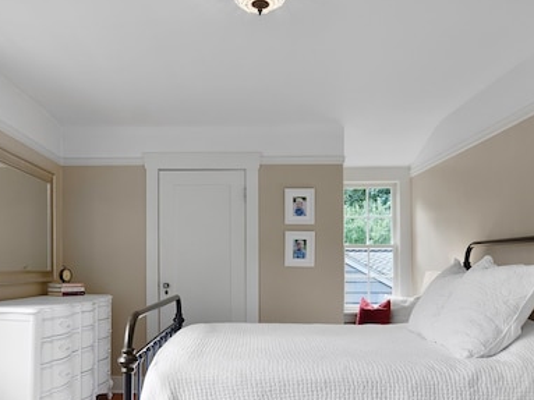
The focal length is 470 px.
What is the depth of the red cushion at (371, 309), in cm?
436.7
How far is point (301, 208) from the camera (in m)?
4.141
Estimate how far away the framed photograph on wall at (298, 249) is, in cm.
414.5
